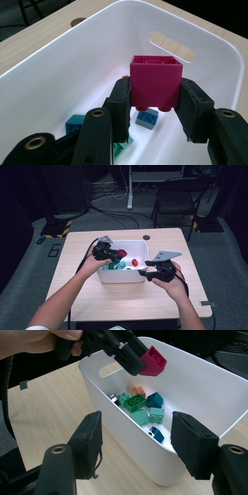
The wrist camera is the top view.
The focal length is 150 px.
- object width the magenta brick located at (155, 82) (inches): 1.1
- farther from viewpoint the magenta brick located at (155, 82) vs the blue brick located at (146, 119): blue brick
